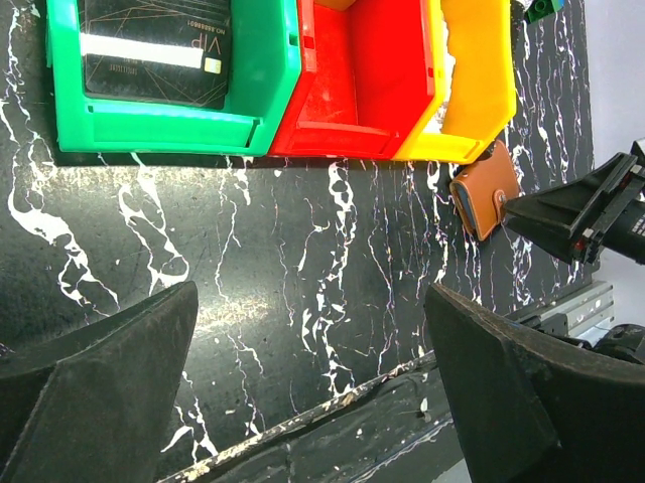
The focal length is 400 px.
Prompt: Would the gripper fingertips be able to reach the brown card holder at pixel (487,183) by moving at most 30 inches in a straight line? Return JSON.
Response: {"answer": true}

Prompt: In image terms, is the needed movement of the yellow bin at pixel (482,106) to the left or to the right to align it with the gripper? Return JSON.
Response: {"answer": "left"}

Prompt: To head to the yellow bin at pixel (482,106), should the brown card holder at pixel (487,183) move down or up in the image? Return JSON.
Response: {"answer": "up"}

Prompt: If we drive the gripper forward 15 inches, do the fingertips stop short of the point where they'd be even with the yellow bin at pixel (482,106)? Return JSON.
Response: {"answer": false}

